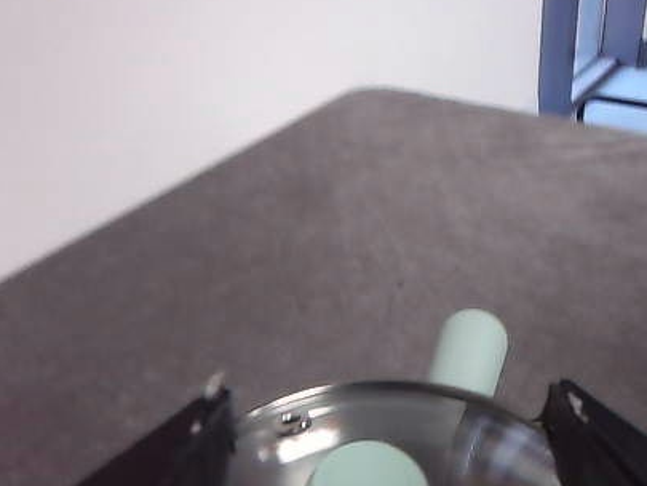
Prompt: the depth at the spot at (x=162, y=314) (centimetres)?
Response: 56.0 cm

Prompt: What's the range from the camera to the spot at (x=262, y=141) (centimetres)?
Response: 81.3 cm

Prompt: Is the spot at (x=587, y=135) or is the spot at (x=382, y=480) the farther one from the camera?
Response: the spot at (x=587, y=135)

